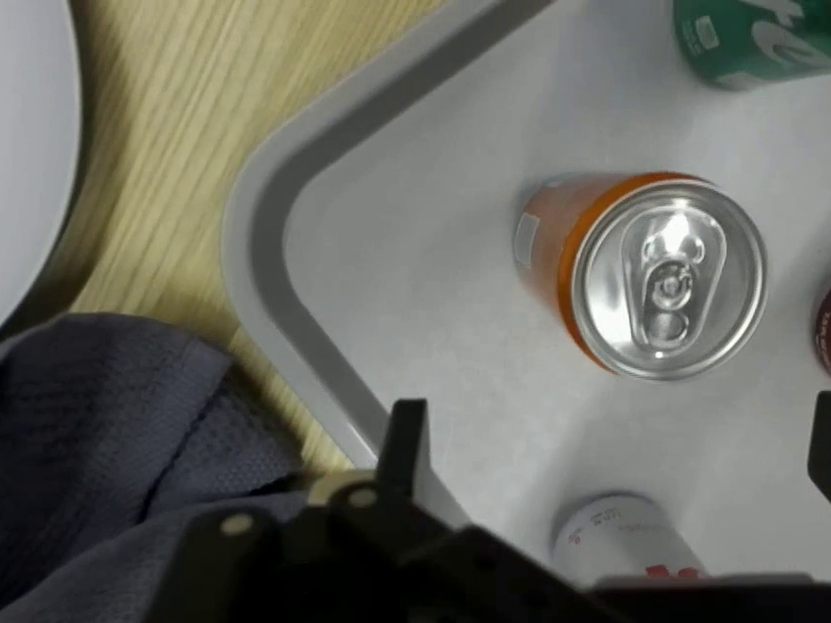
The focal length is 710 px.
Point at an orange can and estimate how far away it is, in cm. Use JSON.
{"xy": [639, 245], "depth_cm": 18.5}
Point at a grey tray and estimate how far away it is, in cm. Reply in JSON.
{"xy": [530, 91], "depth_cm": 27.2}
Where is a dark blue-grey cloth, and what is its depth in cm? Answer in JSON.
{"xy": [101, 437], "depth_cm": 27.0}
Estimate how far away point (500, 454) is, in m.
0.304
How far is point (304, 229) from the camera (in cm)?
27.5
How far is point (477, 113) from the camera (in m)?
0.272
